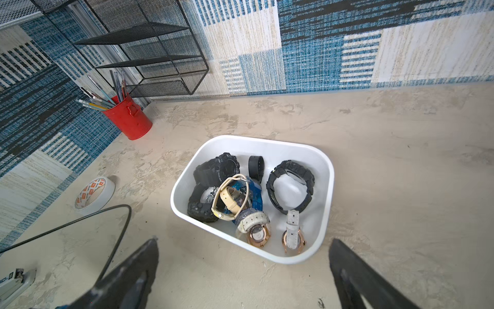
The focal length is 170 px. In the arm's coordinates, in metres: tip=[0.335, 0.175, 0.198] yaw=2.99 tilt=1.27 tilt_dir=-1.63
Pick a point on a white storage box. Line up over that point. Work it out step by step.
White storage box: pixel (267, 145)
Going straight down, the gripper lands at: (287, 303)
Gap right in the picture ~ 0.006 m (measured parallel to the ground, though from here the point appears left of the landing spot)
Gap up in the picture ~ 0.201 m
Picture right, in the arm's axes = (cos(yaw), sin(yaw)) = (cos(2.99), sin(2.99)) = (-0.989, 0.151)
Picture up, in the arm's axes = (-sin(yaw), cos(yaw)) = (-0.151, -0.989)
Move = gap right * picture right + gap up * picture up = 0.006 * (-0.989, 0.151) + 0.201 * (-0.151, -0.989) = (-0.036, -0.198) m
New position = tip + move = (0.335, 0.175) + (-0.036, -0.198) = (0.299, -0.023) m
Length of the move = sqrt((-0.036)**2 + (-0.198)**2) = 0.201 m
Already lined up (within 0.02 m)? 0.201 >= 0.02, so no
